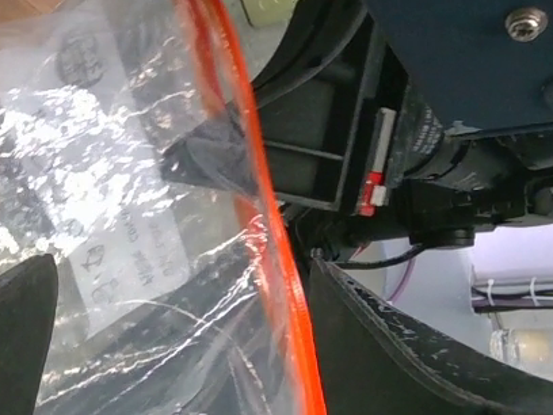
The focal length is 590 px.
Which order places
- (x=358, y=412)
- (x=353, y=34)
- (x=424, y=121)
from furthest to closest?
(x=424, y=121)
(x=353, y=34)
(x=358, y=412)

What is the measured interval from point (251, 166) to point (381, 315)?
0.151m

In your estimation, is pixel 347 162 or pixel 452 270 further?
pixel 452 270

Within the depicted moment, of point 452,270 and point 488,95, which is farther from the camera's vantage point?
point 452,270

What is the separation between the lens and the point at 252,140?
0.801 ft

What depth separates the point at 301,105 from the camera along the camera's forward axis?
0.887 ft

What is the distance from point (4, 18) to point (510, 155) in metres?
0.293

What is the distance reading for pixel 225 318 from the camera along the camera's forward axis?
0.259m

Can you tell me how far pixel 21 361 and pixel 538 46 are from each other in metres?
0.118

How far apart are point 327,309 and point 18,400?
68mm

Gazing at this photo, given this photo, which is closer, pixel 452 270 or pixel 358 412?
pixel 358 412

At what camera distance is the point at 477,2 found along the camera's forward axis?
0.109m

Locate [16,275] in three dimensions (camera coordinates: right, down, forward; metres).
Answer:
(-0.056, 0.015, 0.120)

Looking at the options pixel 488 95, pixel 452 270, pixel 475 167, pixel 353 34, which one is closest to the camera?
pixel 488 95

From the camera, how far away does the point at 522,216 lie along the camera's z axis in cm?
37.1

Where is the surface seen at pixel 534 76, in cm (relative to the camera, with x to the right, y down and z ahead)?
(5.0, -2.6, 12.0)

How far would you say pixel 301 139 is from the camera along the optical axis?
0.896ft

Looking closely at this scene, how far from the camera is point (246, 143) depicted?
0.244 m

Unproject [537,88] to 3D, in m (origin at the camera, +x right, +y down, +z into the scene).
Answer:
(0.051, -0.024, 0.123)

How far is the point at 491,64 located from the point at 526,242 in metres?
0.795

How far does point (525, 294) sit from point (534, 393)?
844mm

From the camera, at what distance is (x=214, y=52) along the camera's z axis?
0.229 metres

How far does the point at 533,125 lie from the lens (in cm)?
13.3
